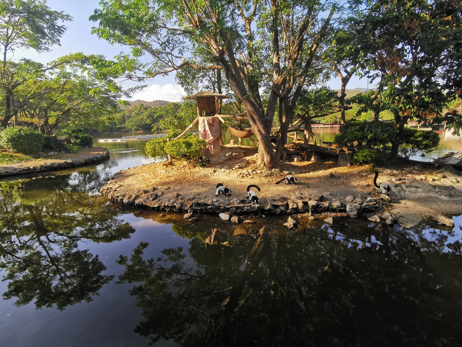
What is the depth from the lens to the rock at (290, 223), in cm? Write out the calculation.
Opposite edges: (294, 218), (287, 227)
True span across the view ≈ 27.5 cm
Span in the image = √((294 − 287)² + (227 − 218)²) = 11 px
Focal length ≈ 230 px
Depth = focal length × true span ÷ span in the image = 230 × 27.5 ÷ 11 = 575.0 cm
